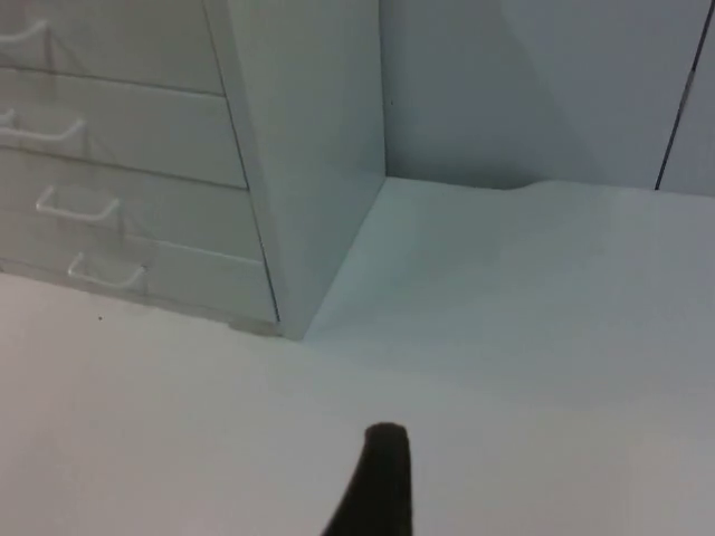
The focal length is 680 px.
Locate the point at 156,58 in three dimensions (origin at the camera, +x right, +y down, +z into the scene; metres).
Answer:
(-0.128, -0.147, 0.440)

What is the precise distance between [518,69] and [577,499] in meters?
0.413

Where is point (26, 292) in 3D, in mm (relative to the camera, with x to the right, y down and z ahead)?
(-336, 4, 700)

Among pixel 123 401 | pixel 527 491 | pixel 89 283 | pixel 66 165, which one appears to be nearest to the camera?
pixel 527 491

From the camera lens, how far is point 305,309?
0.622 metres

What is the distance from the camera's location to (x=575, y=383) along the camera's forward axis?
22.65 inches

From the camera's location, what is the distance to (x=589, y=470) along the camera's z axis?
1.704 feet

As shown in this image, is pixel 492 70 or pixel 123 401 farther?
pixel 492 70

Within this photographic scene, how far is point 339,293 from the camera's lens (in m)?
0.669

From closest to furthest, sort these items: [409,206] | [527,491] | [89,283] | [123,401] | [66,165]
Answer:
[527,491]
[66,165]
[123,401]
[89,283]
[409,206]

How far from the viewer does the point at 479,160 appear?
2.531 feet

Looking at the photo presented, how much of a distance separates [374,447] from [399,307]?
54.4 centimetres

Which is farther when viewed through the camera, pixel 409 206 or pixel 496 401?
pixel 409 206

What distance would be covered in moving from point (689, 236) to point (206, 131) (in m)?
0.494

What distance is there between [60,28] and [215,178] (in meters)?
0.137

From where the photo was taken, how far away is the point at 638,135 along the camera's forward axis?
699 mm

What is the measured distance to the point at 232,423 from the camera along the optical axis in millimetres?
571

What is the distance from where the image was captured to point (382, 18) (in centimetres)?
68.1

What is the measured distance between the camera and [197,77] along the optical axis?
0.440 meters

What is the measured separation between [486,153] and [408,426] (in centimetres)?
35.0

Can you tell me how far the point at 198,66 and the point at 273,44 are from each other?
0.057 m

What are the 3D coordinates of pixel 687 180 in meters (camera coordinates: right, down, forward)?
(0.347, -0.113, 0.721)

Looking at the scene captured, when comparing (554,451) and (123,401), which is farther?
(123,401)
